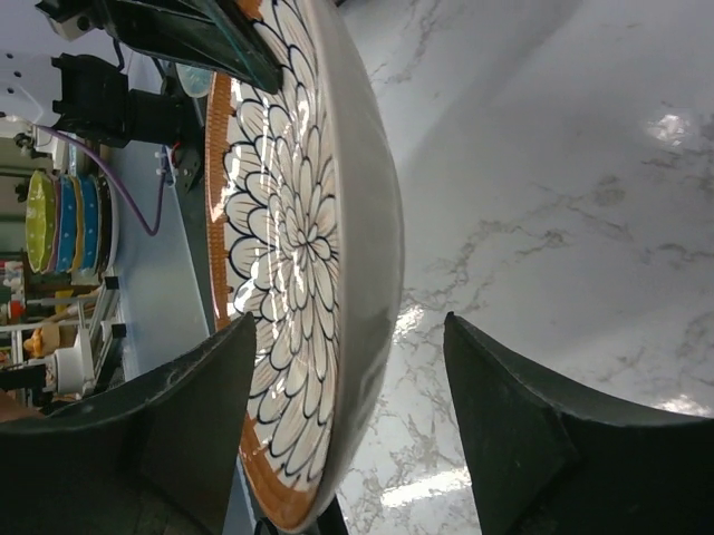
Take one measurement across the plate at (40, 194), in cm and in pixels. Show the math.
Actual size ~ 18.6 cm
Opposite edges: (40, 171), (40, 271)
Size in pixels = 271 - 171 = 100 px
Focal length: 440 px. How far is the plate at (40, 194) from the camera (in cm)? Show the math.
Depth = focal length * actual size / size in pixels = 440 * 18.6 / 100 = 81.8 cm
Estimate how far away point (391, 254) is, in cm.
10.6
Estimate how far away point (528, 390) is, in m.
0.086
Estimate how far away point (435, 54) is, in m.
0.256
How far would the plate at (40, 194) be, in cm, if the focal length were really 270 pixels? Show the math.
Depth = focal length * actual size / size in pixels = 270 * 18.6 / 100 = 50.2 cm
